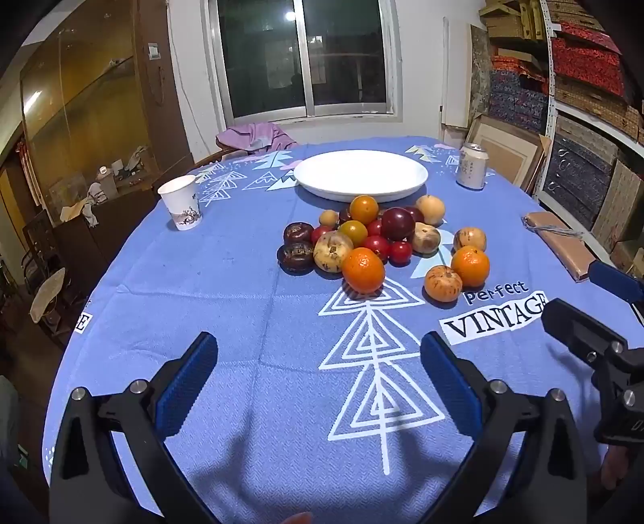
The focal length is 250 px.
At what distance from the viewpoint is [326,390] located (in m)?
0.18

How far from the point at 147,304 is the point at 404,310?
0.30 meters

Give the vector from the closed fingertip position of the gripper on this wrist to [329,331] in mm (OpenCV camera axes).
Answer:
(10, 26, 92)

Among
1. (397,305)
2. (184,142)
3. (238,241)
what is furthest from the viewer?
(184,142)

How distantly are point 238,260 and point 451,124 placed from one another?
1.71m

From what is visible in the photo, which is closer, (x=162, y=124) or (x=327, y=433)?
(x=327, y=433)

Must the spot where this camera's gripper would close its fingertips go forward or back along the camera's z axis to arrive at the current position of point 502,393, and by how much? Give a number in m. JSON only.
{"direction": "back", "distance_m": 0.072}

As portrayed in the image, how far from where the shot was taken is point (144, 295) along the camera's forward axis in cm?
27.4

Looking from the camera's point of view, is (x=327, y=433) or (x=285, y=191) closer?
(x=327, y=433)

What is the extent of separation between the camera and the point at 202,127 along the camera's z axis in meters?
1.26

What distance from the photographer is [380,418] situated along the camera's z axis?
0.15 metres

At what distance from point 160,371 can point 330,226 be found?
0.29 metres

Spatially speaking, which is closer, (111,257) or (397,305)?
(397,305)

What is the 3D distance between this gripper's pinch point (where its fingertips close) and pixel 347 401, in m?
0.08

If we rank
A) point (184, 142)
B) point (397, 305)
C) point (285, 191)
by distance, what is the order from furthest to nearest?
point (184, 142), point (285, 191), point (397, 305)

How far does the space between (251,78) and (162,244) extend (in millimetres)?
1461

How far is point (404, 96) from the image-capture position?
123.8 cm

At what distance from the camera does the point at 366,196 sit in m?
0.31

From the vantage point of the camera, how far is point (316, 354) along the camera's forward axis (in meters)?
0.20

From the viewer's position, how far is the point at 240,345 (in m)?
0.22

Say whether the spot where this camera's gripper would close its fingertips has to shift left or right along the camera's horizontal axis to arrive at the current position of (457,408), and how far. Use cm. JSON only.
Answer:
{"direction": "right", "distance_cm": 5.1}

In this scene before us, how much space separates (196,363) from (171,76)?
1.66 m

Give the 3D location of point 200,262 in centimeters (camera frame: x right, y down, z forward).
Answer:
(-16.5, -0.5, 32.1)

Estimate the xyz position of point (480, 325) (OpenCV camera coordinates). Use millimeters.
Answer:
(157, 57, 198)

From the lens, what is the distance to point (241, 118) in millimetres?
1388

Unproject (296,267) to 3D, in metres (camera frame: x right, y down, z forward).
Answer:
(-0.025, 0.002, 0.282)

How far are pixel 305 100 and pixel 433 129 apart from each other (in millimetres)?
882
